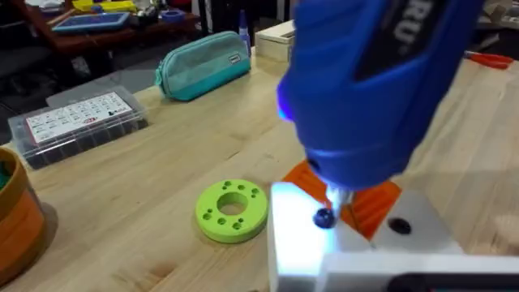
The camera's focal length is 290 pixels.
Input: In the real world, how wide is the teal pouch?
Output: About 4.0 inches
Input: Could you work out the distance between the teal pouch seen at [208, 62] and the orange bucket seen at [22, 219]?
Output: About 17.5 inches
